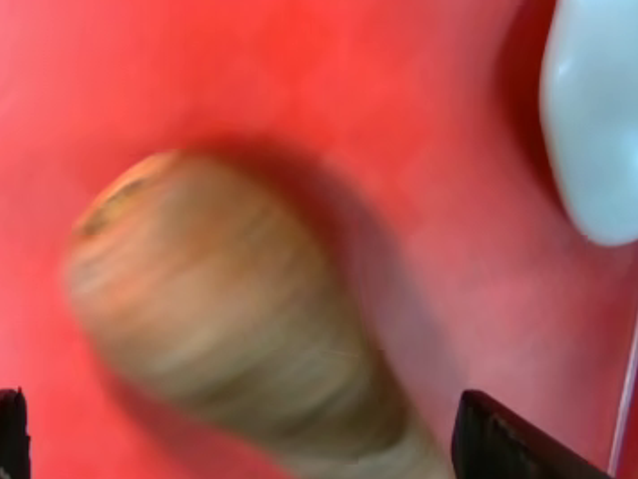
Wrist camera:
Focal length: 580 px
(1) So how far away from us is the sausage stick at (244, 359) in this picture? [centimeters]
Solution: 11.1 cm
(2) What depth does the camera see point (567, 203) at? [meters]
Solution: 0.118 m
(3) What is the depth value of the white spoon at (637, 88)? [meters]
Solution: 0.107 m
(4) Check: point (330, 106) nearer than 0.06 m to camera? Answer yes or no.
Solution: no
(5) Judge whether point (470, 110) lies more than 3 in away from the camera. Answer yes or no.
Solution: yes
